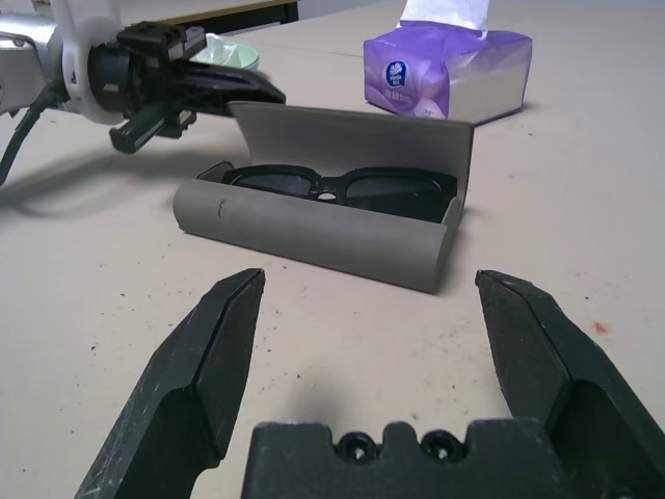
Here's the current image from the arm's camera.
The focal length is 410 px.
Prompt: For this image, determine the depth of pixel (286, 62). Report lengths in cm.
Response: Roughly 58.0 centimeters from the viewpoint.

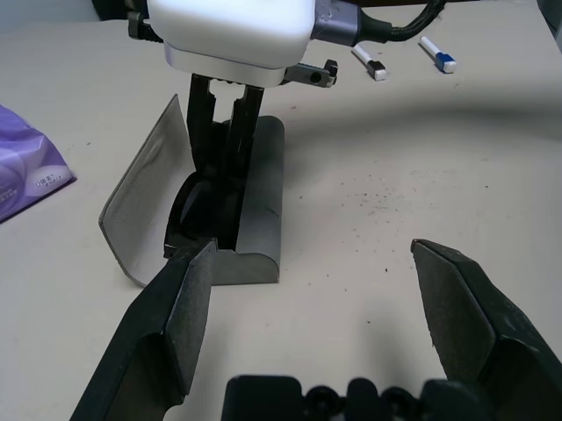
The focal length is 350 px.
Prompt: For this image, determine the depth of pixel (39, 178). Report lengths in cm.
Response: Roughly 26.9 centimeters from the viewpoint.

